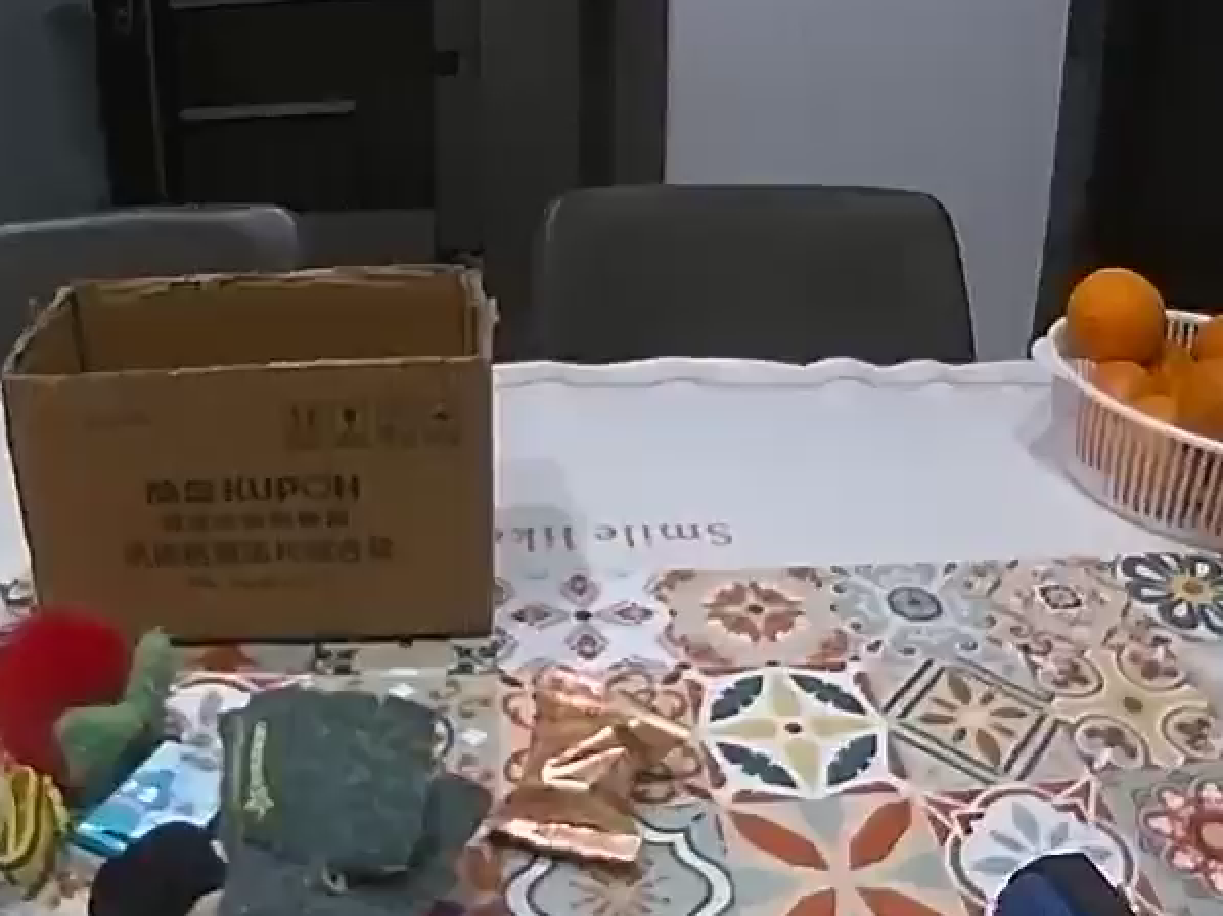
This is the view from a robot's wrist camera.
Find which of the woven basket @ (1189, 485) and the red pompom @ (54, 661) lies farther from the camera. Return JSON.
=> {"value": "woven basket"}
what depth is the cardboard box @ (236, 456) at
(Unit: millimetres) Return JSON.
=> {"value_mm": 575}
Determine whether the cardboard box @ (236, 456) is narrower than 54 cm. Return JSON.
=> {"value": true}
